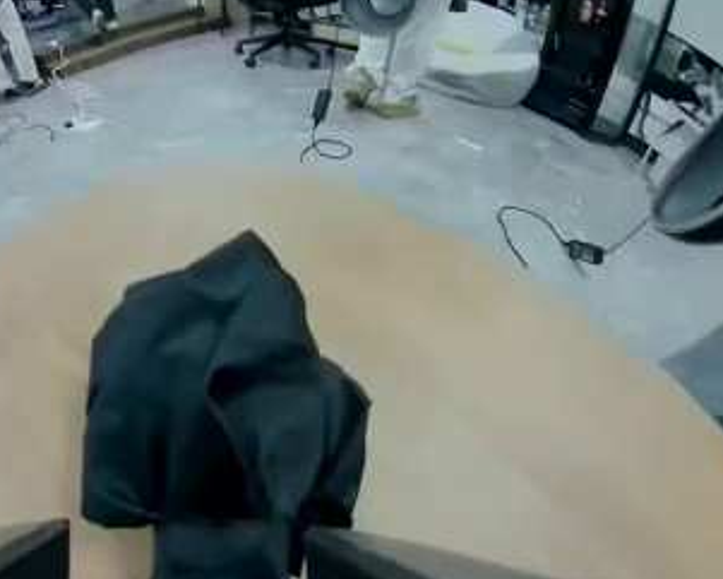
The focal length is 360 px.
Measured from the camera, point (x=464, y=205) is 132.5 cm away.
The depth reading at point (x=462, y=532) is 17.5 cm.
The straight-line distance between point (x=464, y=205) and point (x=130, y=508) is 134.5 cm.
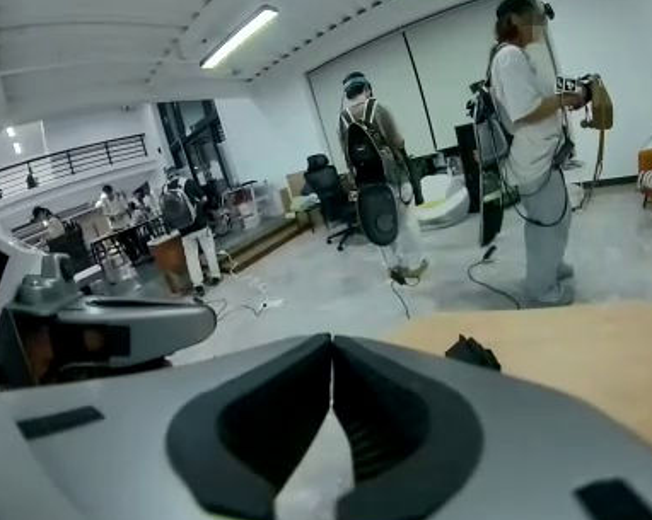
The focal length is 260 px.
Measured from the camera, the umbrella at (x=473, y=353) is 61.1 cm away.
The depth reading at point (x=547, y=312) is 68.0 cm.
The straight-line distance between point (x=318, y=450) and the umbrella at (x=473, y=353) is 81.1 cm.
